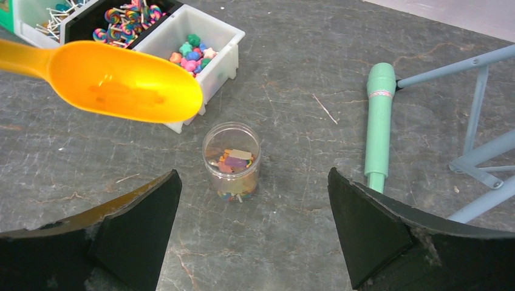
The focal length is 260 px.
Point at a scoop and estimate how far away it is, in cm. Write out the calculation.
Pixel: (116, 82)
Edges: (92, 111), (107, 44)
Apparent size = √((107 - 92)² + (111 - 44)²) = 69 px
Actual size ≈ 5.9 cm
Distance = focal length · actual size / apparent size = 260 · 5.9 / 69 = 22.2 cm
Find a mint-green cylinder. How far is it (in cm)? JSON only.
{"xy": [381, 84], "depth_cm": 42.2}
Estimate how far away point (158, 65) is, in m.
0.24
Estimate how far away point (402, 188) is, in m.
0.39
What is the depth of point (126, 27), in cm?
45.8
